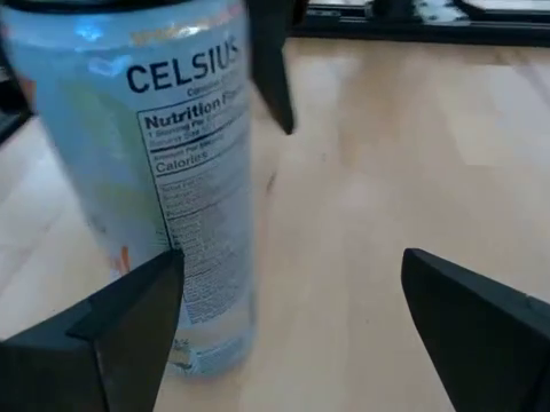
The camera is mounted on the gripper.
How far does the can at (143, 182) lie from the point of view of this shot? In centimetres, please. 9.6cm
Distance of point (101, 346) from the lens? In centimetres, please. 6.0cm
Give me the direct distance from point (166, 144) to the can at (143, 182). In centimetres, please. 1.3cm
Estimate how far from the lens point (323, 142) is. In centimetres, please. 30.9cm
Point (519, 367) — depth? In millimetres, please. 67mm
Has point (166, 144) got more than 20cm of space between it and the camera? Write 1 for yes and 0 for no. 0
